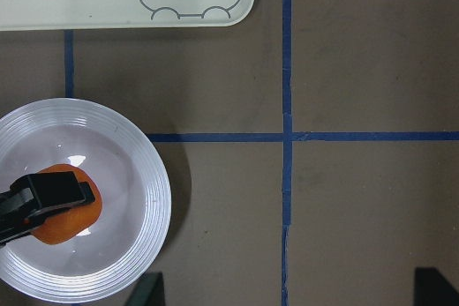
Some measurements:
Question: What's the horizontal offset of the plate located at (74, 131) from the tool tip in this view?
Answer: left: 21.0 cm

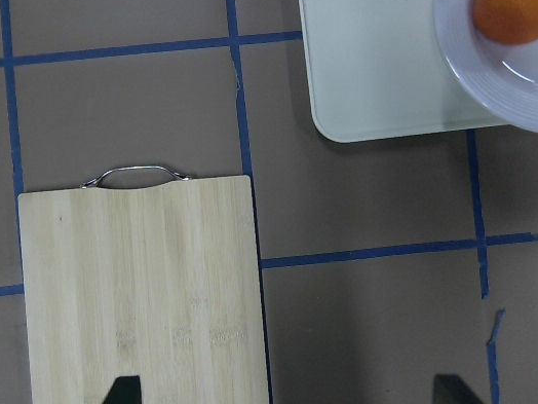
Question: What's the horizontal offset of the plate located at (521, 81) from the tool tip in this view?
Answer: right: 24.8 cm

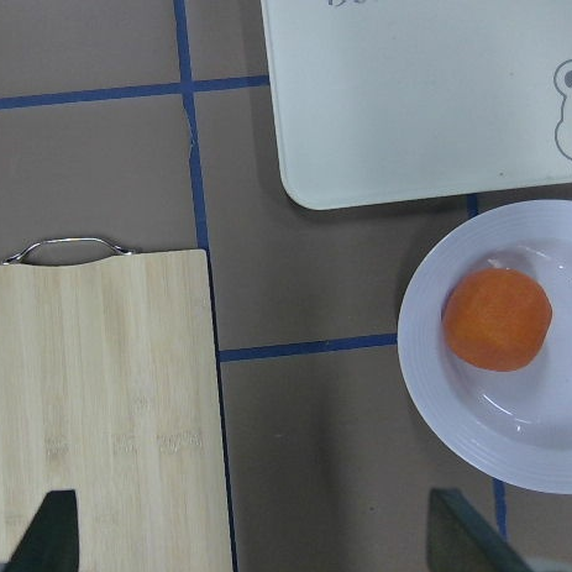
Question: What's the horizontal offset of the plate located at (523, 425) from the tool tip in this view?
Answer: right: 26.8 cm

